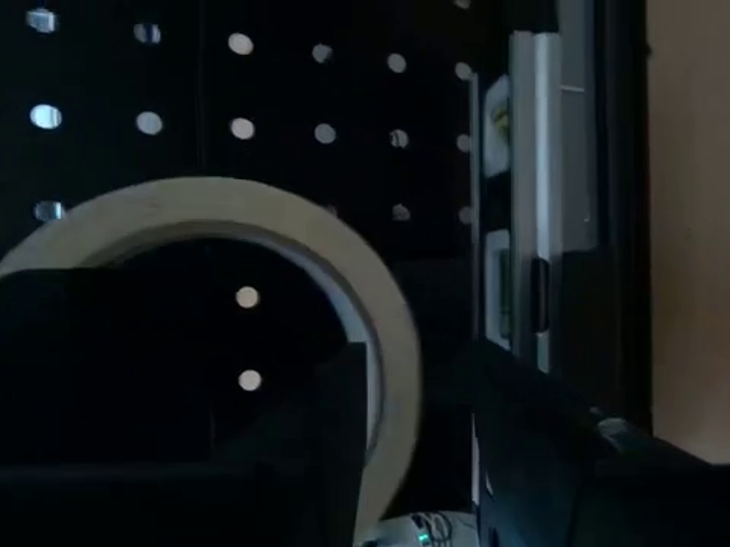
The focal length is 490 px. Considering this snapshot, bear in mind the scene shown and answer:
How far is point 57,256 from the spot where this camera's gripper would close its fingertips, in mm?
87

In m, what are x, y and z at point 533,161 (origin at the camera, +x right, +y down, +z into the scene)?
(0.054, -0.036, 0.155)

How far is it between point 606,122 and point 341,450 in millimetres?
221

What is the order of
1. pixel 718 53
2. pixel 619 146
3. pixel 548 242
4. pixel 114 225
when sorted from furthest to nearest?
pixel 619 146 → pixel 718 53 → pixel 548 242 → pixel 114 225

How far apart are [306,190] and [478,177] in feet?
0.218

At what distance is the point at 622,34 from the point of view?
227 millimetres

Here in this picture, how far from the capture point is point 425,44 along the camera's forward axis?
0.208m

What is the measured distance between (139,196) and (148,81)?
78 millimetres

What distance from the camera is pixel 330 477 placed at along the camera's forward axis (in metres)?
0.064

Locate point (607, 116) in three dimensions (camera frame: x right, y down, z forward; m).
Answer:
(0.115, -0.074, 0.228)

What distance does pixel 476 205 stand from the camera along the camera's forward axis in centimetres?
19.1

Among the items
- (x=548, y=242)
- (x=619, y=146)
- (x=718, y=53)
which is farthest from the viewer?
(x=619, y=146)

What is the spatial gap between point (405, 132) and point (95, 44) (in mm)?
115

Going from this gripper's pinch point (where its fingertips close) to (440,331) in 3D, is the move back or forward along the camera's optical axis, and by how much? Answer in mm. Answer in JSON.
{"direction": "forward", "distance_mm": 89}

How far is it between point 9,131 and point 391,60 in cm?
13.9

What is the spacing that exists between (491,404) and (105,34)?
6.82 inches

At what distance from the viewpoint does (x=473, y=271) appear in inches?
7.82

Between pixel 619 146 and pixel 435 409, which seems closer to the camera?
pixel 435 409

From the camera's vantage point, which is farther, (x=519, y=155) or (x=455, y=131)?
(x=455, y=131)

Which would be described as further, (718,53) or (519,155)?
(718,53)

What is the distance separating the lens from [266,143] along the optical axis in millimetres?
186

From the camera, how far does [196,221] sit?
0.123 m

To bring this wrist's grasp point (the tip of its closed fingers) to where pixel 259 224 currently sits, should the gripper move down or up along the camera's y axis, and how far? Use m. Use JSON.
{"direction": "up", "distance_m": 0.033}

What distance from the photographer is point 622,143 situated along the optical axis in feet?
0.745

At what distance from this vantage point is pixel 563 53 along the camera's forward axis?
230 mm

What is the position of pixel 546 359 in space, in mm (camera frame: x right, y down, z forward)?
(57, 27, 151)

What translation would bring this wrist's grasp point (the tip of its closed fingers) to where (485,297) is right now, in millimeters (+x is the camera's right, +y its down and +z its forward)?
(34, -11, 83)
